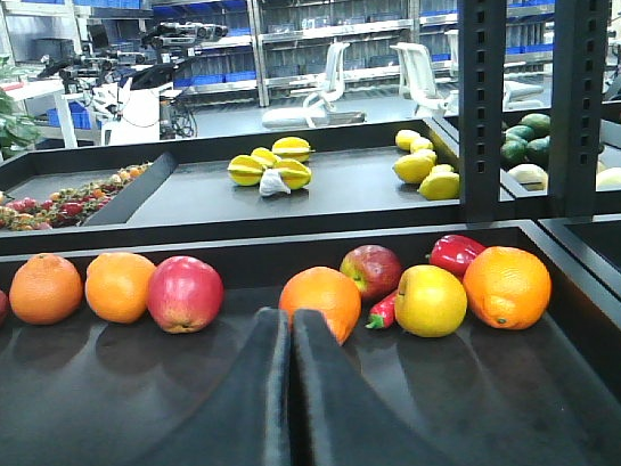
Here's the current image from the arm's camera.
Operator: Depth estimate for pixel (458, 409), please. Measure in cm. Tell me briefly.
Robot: In this image, the depth of pixel (458, 409) is roughly 54.4 cm.
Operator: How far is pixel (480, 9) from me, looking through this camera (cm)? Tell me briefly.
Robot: Seen from the camera, pixel (480, 9) lies at a depth of 71.6 cm.
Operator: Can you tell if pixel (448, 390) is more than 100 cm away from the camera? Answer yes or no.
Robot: No.
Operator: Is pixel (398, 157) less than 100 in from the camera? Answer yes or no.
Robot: Yes.
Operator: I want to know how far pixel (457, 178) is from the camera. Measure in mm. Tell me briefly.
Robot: From the viewpoint of this photo, pixel (457, 178) is 1047 mm away.
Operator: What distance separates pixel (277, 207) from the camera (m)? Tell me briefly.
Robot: Pixel (277, 207) is at a depth of 1.132 m.
